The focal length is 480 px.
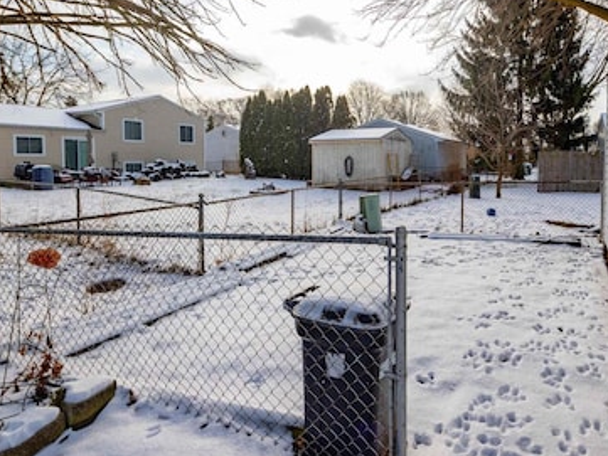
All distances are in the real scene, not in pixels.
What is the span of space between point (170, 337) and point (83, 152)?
79.1 feet

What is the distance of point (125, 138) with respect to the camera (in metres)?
27.4

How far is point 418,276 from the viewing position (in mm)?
6786

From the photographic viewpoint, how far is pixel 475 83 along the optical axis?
23780mm

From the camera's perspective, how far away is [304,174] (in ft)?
100

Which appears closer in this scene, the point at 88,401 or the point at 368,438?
the point at 368,438

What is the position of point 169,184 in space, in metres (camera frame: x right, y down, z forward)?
(-6.42, -2.23, 23.90)

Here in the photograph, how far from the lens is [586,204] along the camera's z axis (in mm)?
16069

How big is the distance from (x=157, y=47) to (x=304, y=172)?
956 inches

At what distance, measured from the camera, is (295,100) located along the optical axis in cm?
3083

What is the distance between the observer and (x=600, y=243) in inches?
355

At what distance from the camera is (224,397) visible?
3.61 metres

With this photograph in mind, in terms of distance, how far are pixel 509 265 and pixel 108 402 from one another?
5.97 metres

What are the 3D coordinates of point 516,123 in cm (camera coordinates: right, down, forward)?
(1085, -533, 2311)

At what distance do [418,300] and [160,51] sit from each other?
4.65m

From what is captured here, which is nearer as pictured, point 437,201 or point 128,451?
point 128,451

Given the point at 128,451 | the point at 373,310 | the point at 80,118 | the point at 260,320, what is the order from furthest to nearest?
the point at 80,118, the point at 260,320, the point at 128,451, the point at 373,310

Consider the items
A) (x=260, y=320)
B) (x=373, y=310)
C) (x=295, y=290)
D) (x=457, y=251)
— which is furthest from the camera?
(x=457, y=251)

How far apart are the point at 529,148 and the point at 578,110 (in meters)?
3.37

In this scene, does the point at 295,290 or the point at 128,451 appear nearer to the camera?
the point at 128,451

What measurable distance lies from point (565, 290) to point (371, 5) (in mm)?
6371

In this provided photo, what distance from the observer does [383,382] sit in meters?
2.59

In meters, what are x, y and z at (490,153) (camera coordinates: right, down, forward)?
(9.82, -3.89, 23.99)
